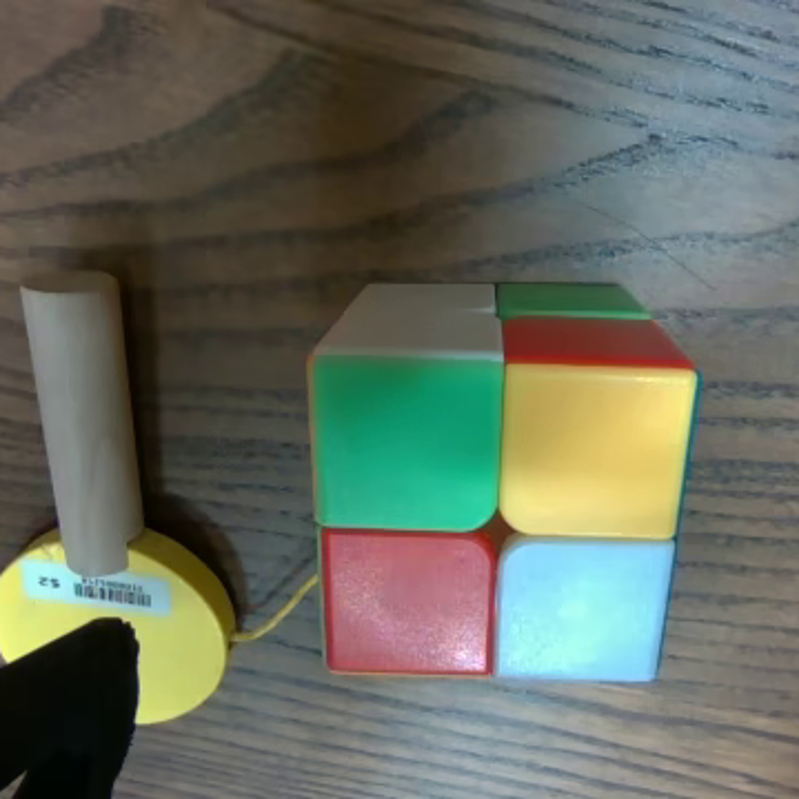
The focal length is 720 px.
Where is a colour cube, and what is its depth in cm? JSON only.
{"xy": [502, 396], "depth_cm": 9.0}
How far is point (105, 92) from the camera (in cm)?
12.5
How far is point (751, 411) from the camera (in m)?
0.145
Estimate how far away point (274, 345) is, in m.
0.140
